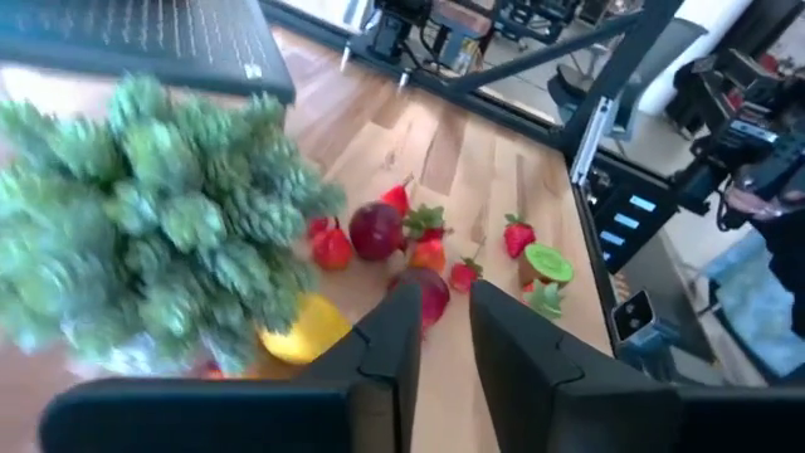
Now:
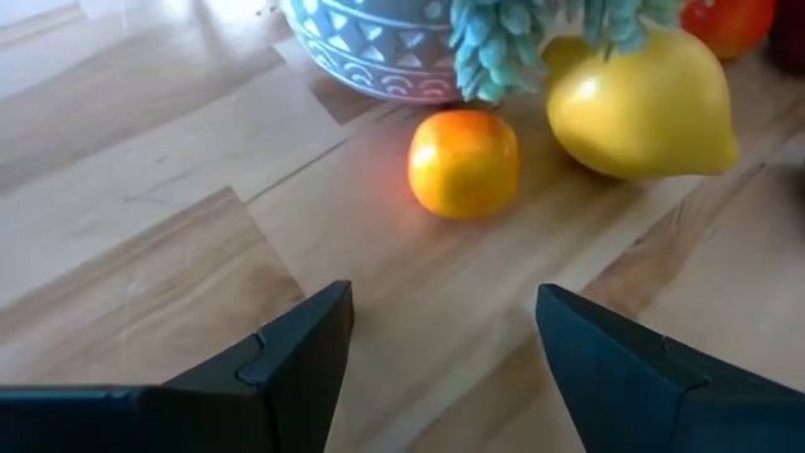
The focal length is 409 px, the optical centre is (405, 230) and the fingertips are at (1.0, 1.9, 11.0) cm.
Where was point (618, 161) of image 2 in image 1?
[299, 358]
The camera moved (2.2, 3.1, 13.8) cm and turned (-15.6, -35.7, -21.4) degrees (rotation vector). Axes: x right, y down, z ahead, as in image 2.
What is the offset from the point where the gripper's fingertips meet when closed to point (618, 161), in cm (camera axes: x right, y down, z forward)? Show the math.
Same point in image 1: (299, 358)
Lens distortion: small
With the camera's turn undone = (299, 358) rotated by (15.6, 35.7, 21.4) degrees = (539, 245)
Parallax in y = 245 − 161 = 84 px
Pixels from centre = 245 − 230 = 15 px
Depth = (focal length × move down − pixels from centre × move ahead) ÷ parallax = (409 × 3.1 − 15 × 13.8) ÷ 84 = (1267.9 − 207) ÷ 84 = 1060.9 ÷ 84 = 12.6 cm
Right of the camera = (x − centre x) × depth ÷ focal length = (618 − 405) × 12.6 ÷ 409 = 6.6 cm
Down from the camera = (y − centre y) × depth ÷ focal length = (161 − 230) × 12.6 ÷ 409 = -2.1 cm
Offset = (right, down, depth) − fingertips = (6.6, -2.1, 12.6) − (1.0, 1.9, 11.0) = (5.6, -4.0, 1.6) cm
Between the fingers? no
